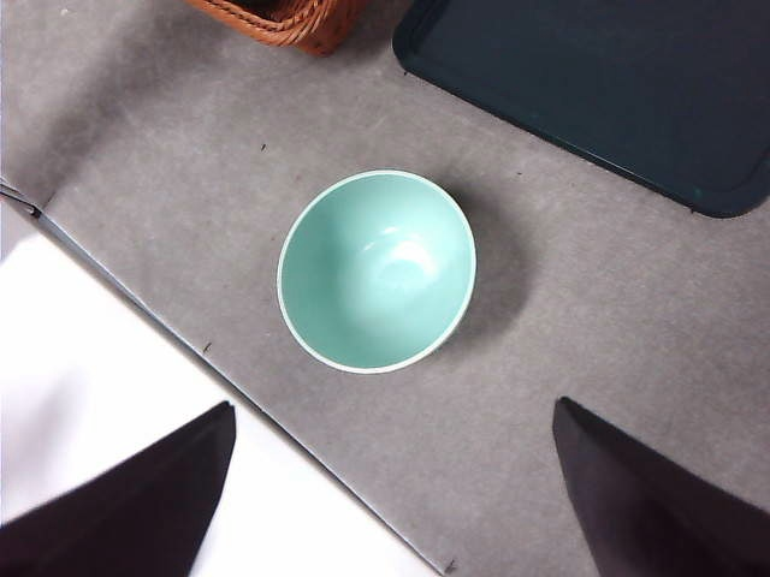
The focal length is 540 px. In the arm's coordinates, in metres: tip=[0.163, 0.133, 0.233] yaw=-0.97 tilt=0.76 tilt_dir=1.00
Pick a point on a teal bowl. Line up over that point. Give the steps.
Teal bowl: pixel (377, 271)
Going straight down, the gripper lands at: (517, 448)
Gap right in the image ≈ -0.085 m
Gap up in the image ≈ 0.114 m
Image right, in the arm's axes = (cos(yaw), sin(yaw)) = (cos(-0.97), sin(-0.97)) = (0.565, -0.825)
Image up, in the arm's axes = (-sin(yaw), cos(yaw)) = (0.825, 0.565)
Move = gap right · image right + gap up · image up = -0.085 · (0.565, -0.825) + 0.114 · (0.825, 0.565) = (0.046, 0.135) m
Target = tip + move = (0.163, 0.133) + (0.046, 0.135) = (0.209, 0.268) m
Length of the move = √(0.046² + 0.135²) = 0.143 m
Lined up to begin with (within 0.02 m)? 0.143 ≥ 0.02, so no
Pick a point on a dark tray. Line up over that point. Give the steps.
Dark tray: pixel (602, 85)
Going straight down, the gripper lands at: (517, 448)
Gap right in the image ≈ 0.067 m
Gap up in the image ≈ 0.222 m
Image right, in the arm's axes = (cos(yaw), sin(yaw)) = (cos(-0.97), sin(-0.97)) = (0.565, -0.825)
Image up, in the arm's axes = (-sin(yaw), cos(yaw)) = (0.825, 0.565)
Move = gap right · image right + gap up · image up = 0.067 · (0.565, -0.825) + 0.222 · (0.825, 0.565) = (0.221, 0.070) m
Target = tip + move = (0.163, 0.133) + (0.221, 0.070) = (0.384, 0.203) m
Length of the move = √(0.221² + 0.070²) = 0.232 m
Lined up to begin with (within 0.02 m)? 0.232 ≥ 0.02, so no
